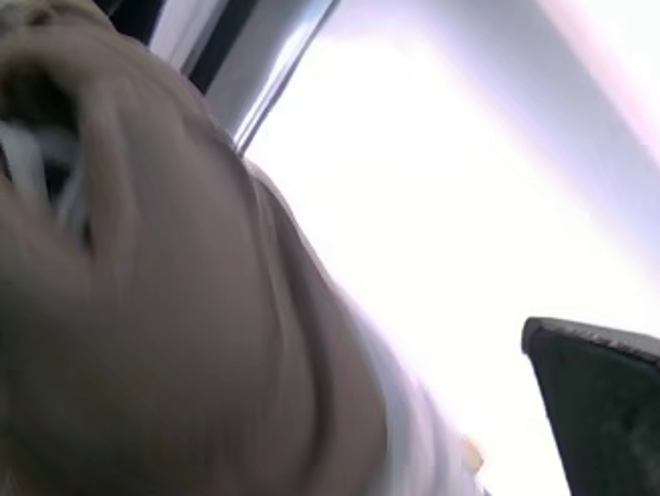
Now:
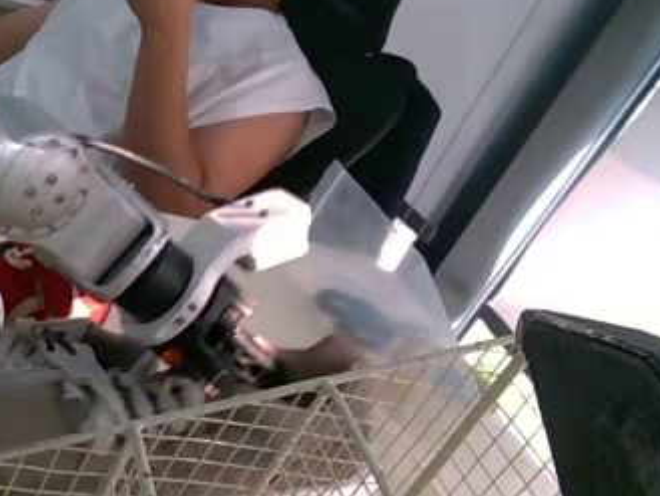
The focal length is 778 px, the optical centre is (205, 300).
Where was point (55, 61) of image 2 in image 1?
out of view
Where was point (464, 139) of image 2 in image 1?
[193, 18]
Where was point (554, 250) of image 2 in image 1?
[282, 124]
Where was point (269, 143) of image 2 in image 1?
out of view
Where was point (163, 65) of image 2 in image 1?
out of view
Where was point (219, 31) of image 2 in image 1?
out of view
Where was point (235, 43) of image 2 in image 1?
out of view
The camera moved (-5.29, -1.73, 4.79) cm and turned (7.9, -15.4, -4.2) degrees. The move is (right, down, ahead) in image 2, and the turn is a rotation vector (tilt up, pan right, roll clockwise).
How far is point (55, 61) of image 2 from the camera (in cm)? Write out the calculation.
Same point in image 1: out of view, so can't triangulate
Depth ≈ 109.1 cm
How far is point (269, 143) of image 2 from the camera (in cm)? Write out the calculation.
Same point in image 1: out of view, so can't triangulate
Depth ≈ 99.3 cm
